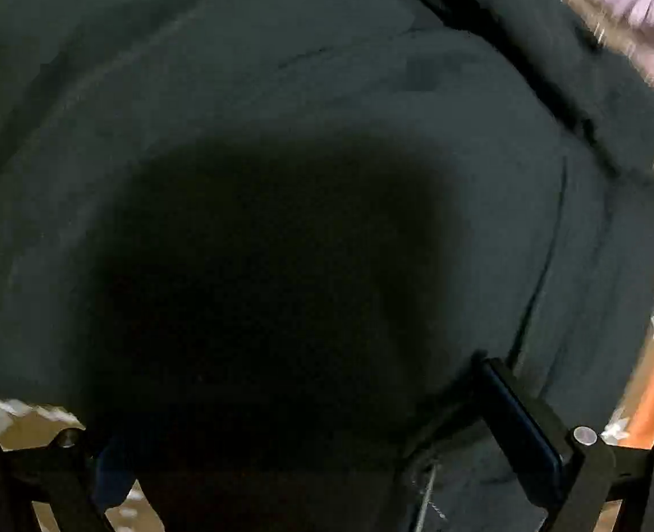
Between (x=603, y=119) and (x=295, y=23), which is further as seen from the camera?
(x=603, y=119)

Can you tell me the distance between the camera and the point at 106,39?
0.355 feet

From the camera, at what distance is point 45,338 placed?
0.095 m

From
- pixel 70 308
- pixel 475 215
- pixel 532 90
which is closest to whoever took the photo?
pixel 70 308

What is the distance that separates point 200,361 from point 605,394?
187 millimetres

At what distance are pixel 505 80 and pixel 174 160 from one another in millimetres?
174

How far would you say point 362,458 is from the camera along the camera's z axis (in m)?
0.102

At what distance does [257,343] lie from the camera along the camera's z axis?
106 millimetres

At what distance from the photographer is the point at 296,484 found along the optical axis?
0.316ft

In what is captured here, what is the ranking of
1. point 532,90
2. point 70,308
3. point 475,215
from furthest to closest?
1. point 532,90
2. point 475,215
3. point 70,308

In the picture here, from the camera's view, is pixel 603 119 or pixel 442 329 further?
pixel 603 119

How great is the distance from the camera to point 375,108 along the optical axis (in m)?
0.130

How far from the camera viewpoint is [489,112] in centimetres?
14.4

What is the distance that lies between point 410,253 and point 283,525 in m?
0.103

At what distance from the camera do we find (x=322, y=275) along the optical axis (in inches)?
4.41

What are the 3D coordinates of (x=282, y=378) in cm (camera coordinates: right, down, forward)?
(-1.4, 3.5, 10.4)

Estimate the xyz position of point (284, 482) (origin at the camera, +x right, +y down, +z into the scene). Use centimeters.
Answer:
(-1.4, 6.9, 9.6)

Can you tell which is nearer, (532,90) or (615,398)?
(615,398)

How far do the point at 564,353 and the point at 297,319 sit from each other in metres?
0.118

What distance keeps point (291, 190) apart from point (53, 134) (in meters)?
0.105

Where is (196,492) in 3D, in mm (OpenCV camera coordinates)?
(-43, 75, 93)

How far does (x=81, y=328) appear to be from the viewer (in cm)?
9.9

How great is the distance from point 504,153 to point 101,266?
168 millimetres
